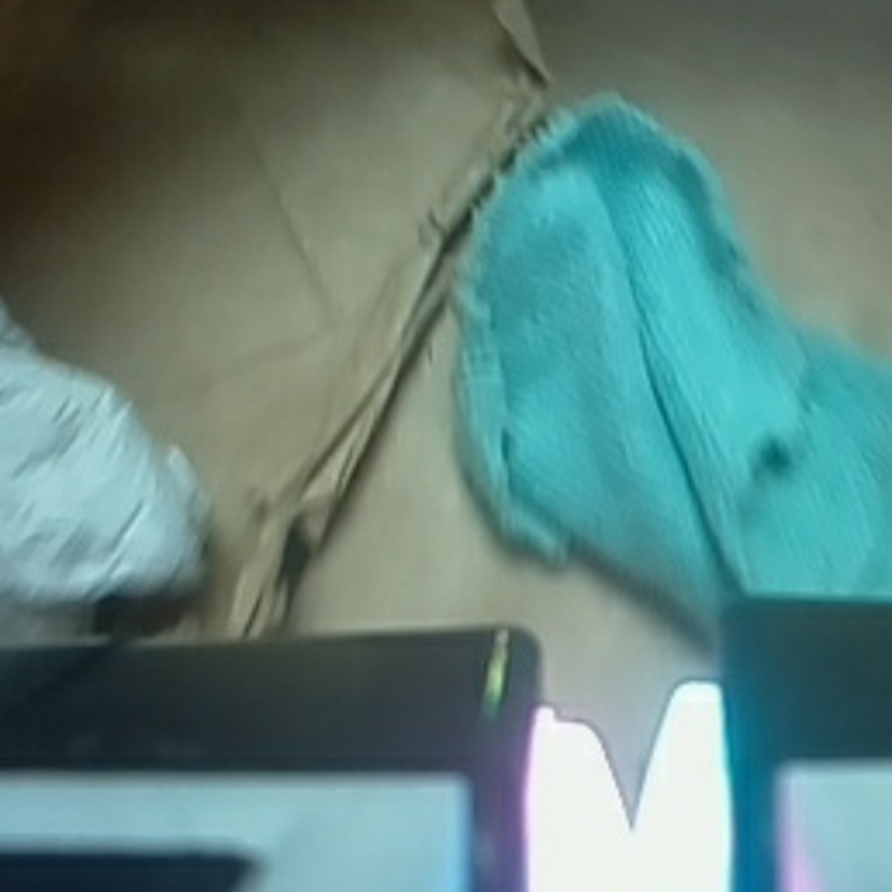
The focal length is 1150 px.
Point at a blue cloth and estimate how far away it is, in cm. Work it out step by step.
Pixel: (665, 433)
Opposite edges: (551, 558), (790, 323)
Span in pixels = sqrt((790 - 551)**2 + (558 - 323)**2) = 335 px
Actual span ~ 5.3 cm
Distance = focal length * actual span / span in pixels = 1150 * 5.3 / 335 = 18.2 cm
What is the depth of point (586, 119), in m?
0.20
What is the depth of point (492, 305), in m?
0.19
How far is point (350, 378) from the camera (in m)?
0.19
